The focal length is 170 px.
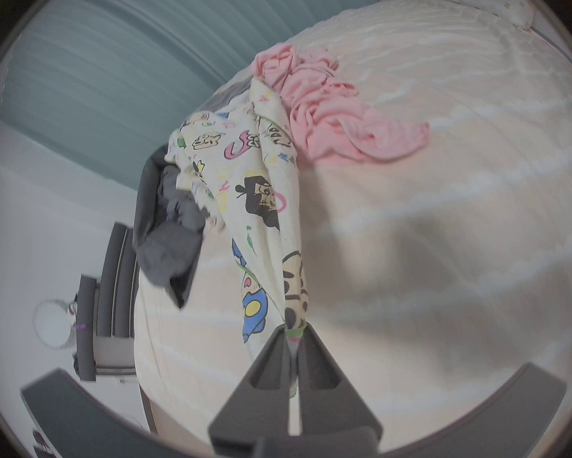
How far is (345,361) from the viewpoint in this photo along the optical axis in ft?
0.35

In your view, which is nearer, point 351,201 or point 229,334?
point 351,201

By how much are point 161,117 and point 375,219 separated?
1.74m

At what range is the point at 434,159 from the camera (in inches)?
4.60

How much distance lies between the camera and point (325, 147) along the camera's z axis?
171mm

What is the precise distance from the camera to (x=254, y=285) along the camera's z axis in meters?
0.12

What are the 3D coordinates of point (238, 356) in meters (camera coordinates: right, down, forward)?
(-0.055, 0.143, 0.158)

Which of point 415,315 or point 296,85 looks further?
point 296,85

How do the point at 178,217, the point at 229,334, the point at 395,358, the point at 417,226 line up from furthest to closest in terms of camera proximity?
the point at 178,217, the point at 229,334, the point at 417,226, the point at 395,358

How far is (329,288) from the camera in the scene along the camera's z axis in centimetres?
13.7

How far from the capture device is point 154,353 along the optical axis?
27.4 centimetres

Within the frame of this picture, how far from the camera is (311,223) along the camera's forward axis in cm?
17.0

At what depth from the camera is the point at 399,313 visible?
10.0 centimetres

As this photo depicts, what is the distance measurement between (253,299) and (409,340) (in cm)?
11.6

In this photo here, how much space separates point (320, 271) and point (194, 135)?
0.24 metres

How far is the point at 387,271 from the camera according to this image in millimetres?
116

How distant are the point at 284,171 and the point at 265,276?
69 millimetres

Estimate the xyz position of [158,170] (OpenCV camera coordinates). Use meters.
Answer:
(-0.262, -0.122, 0.289)

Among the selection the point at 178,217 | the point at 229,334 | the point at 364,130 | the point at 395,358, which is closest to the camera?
the point at 395,358

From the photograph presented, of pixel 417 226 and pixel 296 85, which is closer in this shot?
pixel 417 226

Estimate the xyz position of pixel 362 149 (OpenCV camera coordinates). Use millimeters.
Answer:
(73, -77, 146)

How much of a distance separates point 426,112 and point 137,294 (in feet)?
2.76

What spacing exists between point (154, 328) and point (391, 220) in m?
0.50
